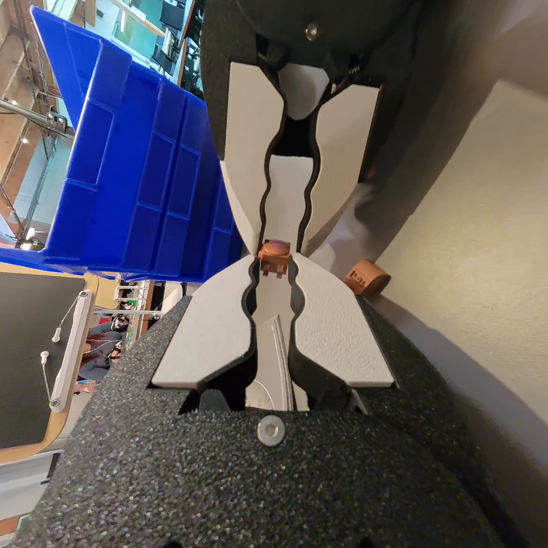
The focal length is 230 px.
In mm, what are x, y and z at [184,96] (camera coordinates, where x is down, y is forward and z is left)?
(-191, 247, 96)

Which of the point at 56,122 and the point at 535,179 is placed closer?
the point at 535,179

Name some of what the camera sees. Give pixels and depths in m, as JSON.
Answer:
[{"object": "black-topped desk", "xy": [26, 355], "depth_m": 0.399}, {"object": "large blue plastic bin", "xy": [133, 177], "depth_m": 0.220}]

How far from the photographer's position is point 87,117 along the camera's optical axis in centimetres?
19.7

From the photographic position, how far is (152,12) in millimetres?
4824

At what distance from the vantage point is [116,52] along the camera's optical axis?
0.211m

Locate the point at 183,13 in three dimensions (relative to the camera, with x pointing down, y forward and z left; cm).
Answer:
(-385.3, 339.8, 134.3)

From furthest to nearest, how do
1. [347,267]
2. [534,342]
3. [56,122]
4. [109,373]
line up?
[56,122] → [347,267] → [534,342] → [109,373]

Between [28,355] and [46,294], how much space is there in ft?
0.367

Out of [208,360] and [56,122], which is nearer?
[208,360]

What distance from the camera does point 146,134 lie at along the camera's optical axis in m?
0.230

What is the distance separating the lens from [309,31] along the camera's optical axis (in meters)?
0.096

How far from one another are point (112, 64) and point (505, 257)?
32.7cm

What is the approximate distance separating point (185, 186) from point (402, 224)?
211 millimetres

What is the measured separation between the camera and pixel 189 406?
0.201 feet

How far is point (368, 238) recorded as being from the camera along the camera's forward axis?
15.8 cm

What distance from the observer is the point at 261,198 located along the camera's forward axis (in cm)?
12.4
